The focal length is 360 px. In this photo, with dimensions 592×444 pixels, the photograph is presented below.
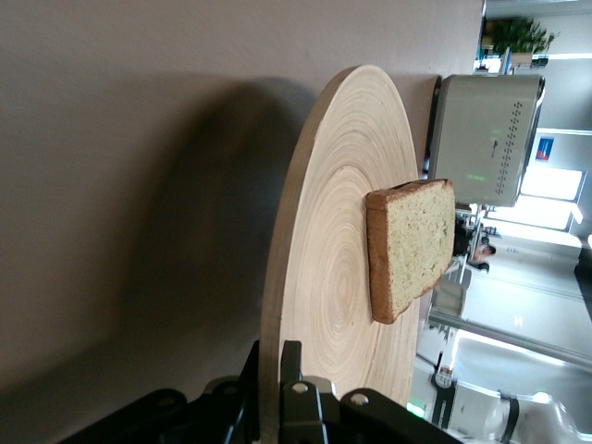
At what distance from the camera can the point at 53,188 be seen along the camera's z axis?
0.395 feet

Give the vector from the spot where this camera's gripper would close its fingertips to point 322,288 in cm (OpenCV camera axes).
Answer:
(2.5, -2.3, 6.2)

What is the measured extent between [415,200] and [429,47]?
39.5 cm

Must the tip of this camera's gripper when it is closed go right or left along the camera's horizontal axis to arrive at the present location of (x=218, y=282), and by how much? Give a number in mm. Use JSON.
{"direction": "left", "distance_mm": 36}

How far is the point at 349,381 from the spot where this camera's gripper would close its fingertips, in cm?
12.3

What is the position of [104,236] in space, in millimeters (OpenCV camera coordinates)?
(-76, 4, 140)

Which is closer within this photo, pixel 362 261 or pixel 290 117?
pixel 290 117

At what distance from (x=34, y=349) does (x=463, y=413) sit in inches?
34.94

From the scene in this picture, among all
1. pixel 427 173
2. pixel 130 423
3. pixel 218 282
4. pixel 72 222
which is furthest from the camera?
pixel 427 173

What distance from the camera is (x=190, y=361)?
0.655 ft

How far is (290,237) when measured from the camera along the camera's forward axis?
135mm

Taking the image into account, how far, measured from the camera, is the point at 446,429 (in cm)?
80.3

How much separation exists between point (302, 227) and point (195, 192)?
58mm

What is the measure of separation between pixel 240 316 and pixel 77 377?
0.108 metres

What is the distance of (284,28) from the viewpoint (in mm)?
218

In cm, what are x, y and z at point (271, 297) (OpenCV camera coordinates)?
(-1.0, 2.6, 13.2)

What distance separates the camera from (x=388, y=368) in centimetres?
32.6

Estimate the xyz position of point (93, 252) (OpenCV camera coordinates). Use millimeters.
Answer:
(-79, 10, 137)

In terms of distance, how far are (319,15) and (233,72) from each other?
10.7cm

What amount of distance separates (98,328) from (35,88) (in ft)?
0.300

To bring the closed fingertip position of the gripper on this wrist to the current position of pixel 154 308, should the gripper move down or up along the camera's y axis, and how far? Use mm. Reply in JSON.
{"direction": "up", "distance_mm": 23}

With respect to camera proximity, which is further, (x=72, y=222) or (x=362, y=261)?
(x=362, y=261)

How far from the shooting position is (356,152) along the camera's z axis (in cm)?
24.5

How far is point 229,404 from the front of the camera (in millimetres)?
110

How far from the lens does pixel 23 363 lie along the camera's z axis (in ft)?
0.402

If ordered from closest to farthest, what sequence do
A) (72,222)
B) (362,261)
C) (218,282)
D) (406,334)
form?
(72,222), (218,282), (362,261), (406,334)

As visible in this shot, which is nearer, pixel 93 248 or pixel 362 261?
pixel 93 248
